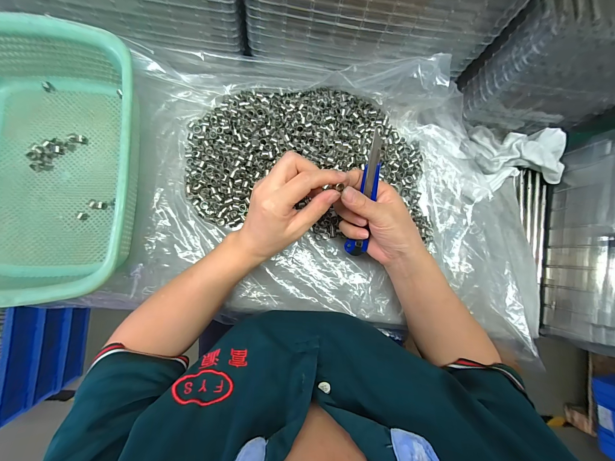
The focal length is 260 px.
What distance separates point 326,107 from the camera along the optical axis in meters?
0.358

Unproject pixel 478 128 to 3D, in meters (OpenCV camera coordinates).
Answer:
(0.249, -0.148, 0.376)

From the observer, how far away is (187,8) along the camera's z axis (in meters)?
0.282

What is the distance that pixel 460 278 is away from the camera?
1.222ft

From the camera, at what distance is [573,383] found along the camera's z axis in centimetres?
108.5

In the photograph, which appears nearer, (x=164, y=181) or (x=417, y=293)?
(x=417, y=293)

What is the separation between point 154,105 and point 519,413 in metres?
0.534

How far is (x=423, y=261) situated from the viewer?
286 mm

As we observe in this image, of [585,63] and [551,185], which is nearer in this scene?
[585,63]

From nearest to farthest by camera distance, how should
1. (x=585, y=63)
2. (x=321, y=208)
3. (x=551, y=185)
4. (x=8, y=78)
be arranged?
(x=321, y=208) < (x=585, y=63) < (x=8, y=78) < (x=551, y=185)

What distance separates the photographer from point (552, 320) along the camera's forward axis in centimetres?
35.7

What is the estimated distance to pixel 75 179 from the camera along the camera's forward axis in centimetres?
33.9

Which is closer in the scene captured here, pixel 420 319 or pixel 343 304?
pixel 420 319

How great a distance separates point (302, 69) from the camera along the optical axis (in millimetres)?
354

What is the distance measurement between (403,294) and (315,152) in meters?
0.215

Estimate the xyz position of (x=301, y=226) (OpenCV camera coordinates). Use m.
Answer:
(-0.006, -0.004, 0.255)

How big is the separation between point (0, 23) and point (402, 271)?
0.520 metres

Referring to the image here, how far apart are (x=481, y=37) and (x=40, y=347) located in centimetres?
128.4

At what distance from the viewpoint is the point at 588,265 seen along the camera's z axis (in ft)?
1.091

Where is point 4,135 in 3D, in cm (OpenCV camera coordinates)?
(-38.1, -12.0, 32.7)

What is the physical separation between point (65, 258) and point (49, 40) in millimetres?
252

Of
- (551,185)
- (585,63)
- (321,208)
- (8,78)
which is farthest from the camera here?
(551,185)

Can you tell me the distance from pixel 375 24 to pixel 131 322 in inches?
16.82
